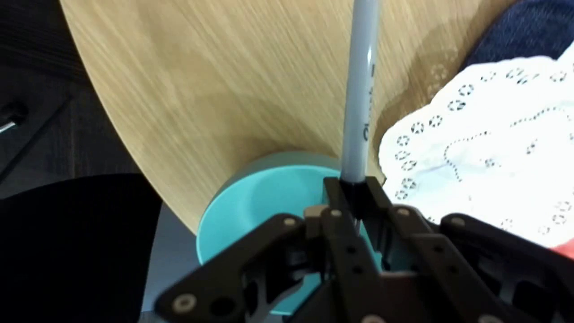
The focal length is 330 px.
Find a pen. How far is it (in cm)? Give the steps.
Position in the image: (359, 98)
Edge pixels: (346, 90), (372, 92)
Apparent size = sqrt((372 - 346)^2 + (92 - 90)^2) = 26 px
True size: about 1.1 cm
Distance from the camera = focal length * true size / apparent size = 330 * 1.1 / 26 = 14.0 cm
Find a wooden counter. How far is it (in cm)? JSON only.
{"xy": [202, 67], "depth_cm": 25.3}
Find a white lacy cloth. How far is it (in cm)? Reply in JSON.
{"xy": [484, 152], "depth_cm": 28.2}
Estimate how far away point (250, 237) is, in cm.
11.1
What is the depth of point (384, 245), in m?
0.13
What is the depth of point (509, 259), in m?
0.10
